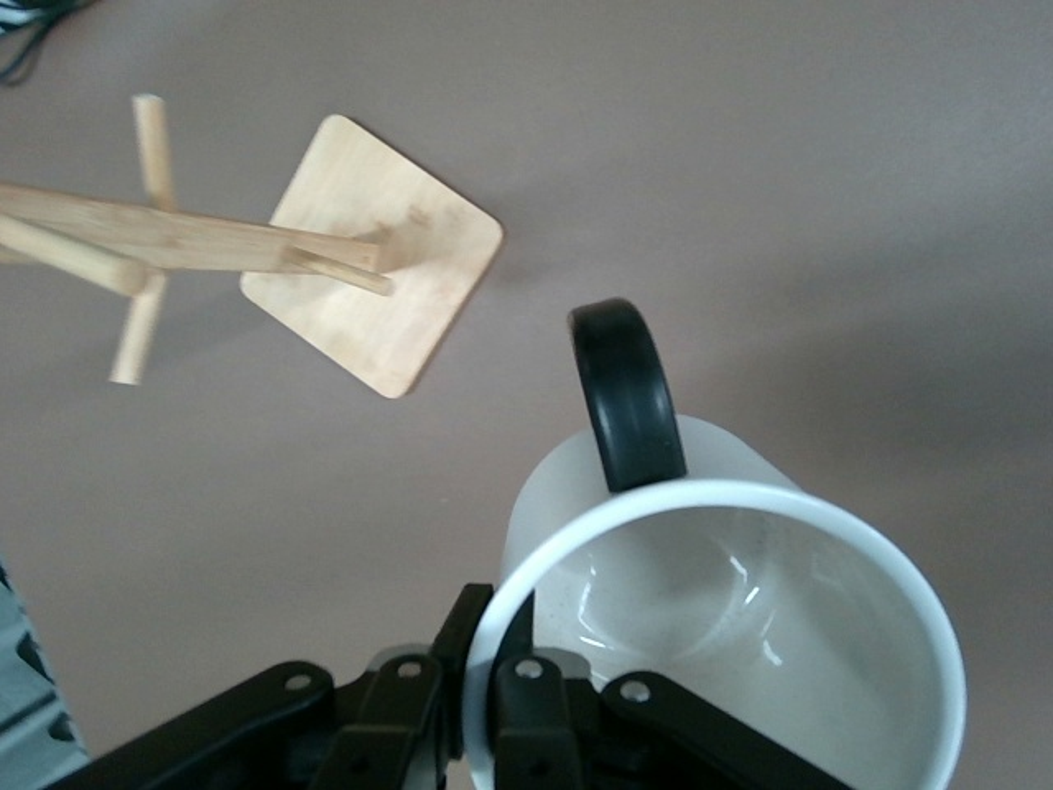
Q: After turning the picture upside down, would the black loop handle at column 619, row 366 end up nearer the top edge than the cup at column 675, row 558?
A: No
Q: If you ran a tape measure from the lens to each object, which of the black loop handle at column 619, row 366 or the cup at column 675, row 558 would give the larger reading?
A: The cup
